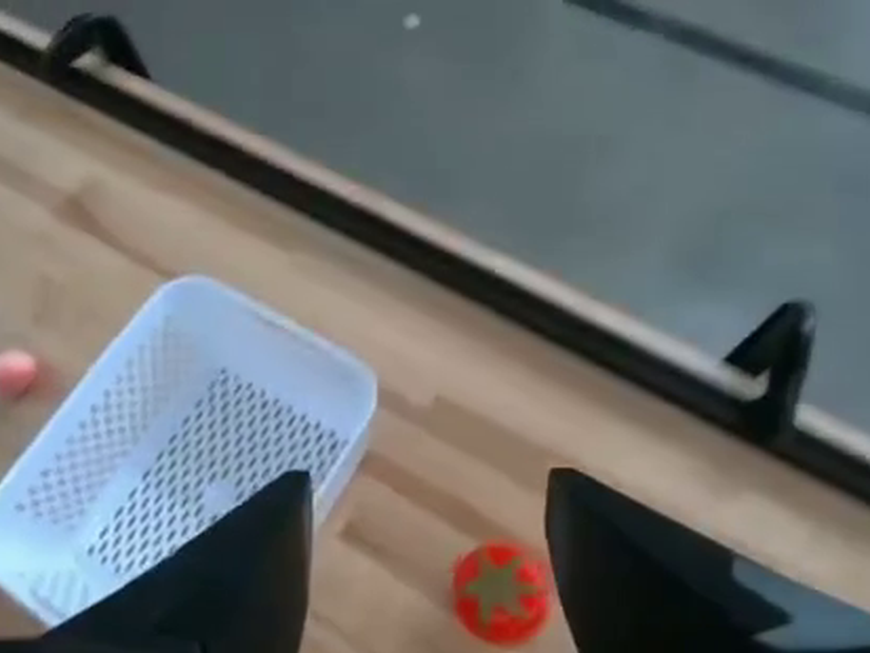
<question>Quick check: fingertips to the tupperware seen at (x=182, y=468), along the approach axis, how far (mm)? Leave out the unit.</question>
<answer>300</answer>
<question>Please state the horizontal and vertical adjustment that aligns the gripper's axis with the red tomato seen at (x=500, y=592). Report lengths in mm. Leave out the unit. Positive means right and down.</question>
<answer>[57, 178]</answer>
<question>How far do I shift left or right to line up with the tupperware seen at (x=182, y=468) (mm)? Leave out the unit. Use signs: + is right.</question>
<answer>-135</answer>
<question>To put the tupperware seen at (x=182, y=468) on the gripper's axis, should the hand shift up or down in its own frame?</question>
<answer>down</answer>
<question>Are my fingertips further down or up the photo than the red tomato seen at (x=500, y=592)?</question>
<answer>up</answer>
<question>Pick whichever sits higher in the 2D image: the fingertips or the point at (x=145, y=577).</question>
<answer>the fingertips</answer>
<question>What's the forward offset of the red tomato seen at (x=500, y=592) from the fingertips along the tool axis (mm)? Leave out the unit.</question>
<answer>207</answer>
